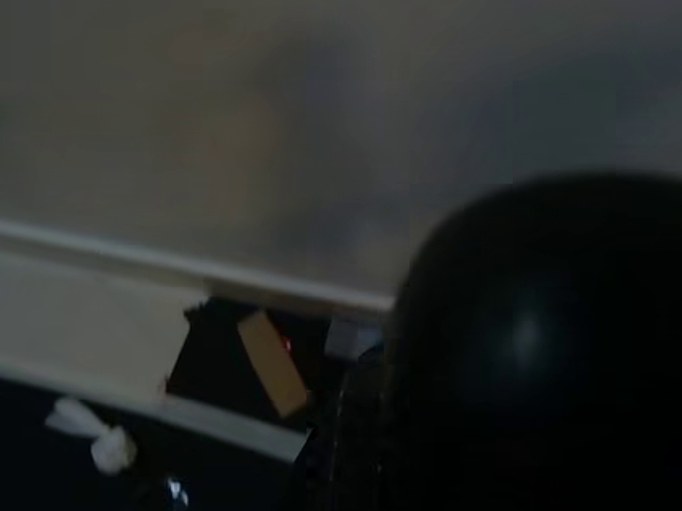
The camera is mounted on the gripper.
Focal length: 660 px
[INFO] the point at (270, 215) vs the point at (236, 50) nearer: The point at (236, 50)
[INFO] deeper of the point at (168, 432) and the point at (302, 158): The point at (168, 432)
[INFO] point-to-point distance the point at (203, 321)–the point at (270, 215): 0.273 m
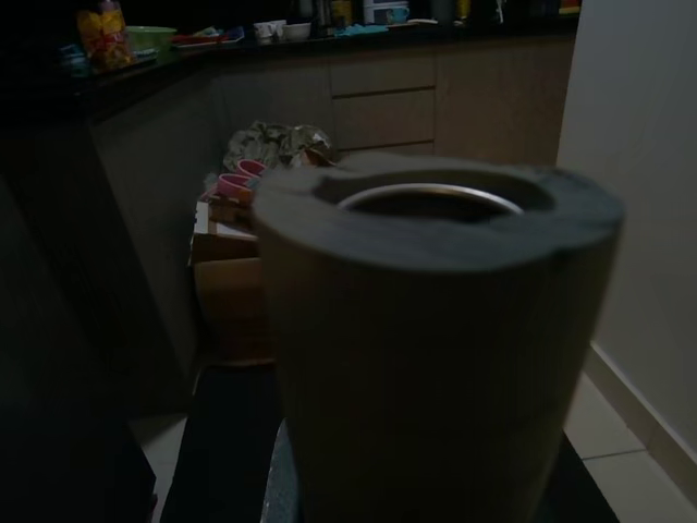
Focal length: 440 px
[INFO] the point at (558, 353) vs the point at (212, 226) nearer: The point at (558, 353)
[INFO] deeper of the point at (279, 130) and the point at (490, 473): The point at (279, 130)
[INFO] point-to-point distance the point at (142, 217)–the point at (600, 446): 1.063 m
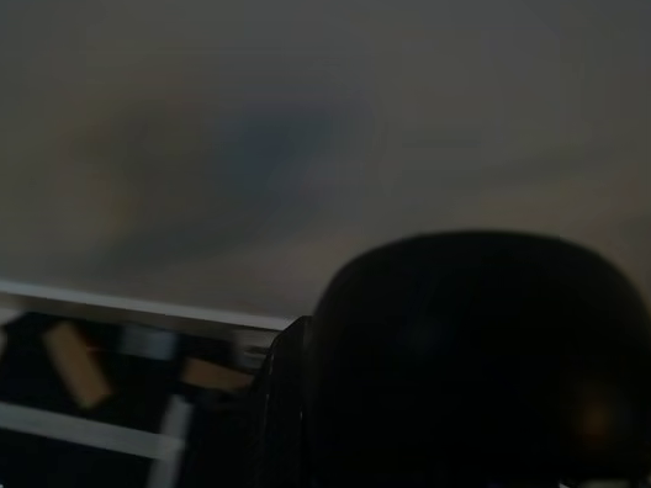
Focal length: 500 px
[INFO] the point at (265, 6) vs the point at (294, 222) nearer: The point at (265, 6)
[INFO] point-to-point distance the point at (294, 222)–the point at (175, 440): 0.386 m
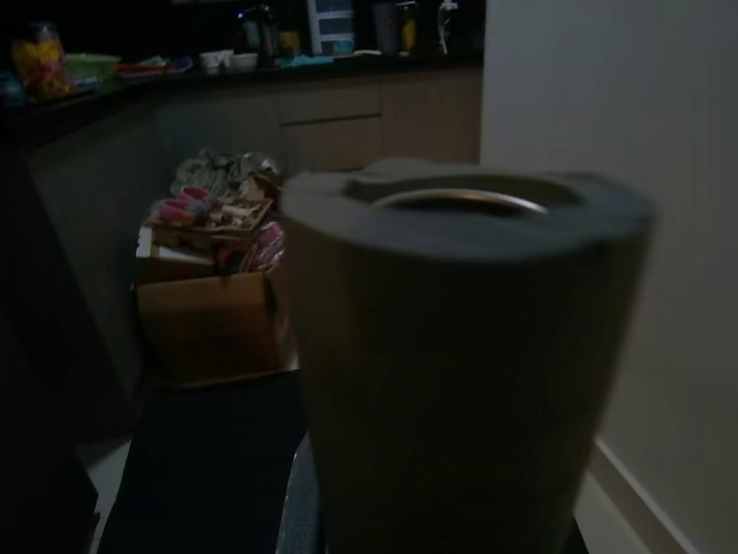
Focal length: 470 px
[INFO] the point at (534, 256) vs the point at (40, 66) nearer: The point at (534, 256)
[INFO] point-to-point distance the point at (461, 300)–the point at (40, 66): 1.691 m
